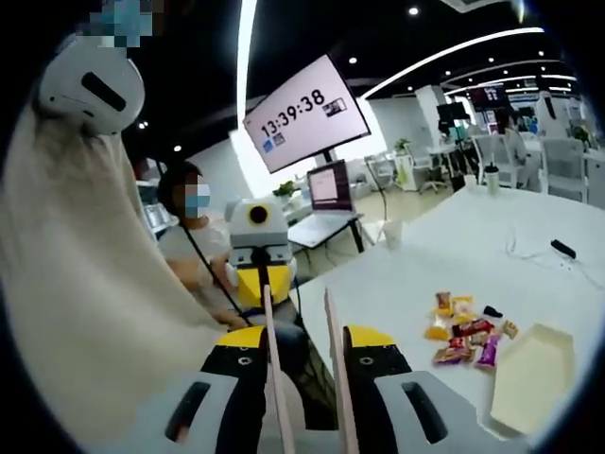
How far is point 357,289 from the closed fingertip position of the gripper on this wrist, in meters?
0.46

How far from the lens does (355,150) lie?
4763 mm

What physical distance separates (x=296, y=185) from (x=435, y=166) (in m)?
2.57

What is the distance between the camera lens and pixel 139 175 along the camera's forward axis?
89.75 inches

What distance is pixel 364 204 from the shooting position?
4.04 meters

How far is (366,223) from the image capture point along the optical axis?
123.53 inches

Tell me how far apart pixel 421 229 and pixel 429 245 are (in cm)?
14.4

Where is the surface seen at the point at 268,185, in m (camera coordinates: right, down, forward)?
(-0.816, -1.077, 4.286)

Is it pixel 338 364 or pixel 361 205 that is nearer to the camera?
pixel 338 364

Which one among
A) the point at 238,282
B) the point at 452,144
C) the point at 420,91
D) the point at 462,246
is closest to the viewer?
the point at 238,282

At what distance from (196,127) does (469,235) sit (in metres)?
4.16

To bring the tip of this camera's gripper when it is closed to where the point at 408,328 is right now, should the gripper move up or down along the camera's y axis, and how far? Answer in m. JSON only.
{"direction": "down", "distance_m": 0.146}

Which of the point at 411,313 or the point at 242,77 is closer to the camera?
the point at 411,313

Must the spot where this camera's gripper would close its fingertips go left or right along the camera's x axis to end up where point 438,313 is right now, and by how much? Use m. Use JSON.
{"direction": "right", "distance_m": 0.265}

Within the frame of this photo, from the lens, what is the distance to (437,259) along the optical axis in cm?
51.1

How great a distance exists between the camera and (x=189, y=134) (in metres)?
3.12

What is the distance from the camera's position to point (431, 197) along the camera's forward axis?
295.3 cm

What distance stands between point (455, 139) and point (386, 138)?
7.446ft

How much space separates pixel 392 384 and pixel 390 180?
4.72 meters

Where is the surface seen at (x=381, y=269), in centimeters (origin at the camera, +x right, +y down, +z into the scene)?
(24.1, 11.0, 60.4)

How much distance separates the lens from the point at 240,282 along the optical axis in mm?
170

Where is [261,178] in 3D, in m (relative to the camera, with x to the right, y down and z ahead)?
(-0.982, -1.243, 4.229)

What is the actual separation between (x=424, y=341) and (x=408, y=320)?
0.07m

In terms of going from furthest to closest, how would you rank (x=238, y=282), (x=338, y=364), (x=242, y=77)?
1. (x=242, y=77)
2. (x=238, y=282)
3. (x=338, y=364)

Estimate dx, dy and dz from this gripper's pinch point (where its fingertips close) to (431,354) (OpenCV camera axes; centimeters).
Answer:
(22.4, 16.8, 14.3)

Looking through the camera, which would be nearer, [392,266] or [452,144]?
[392,266]

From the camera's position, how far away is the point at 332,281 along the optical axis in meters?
0.65
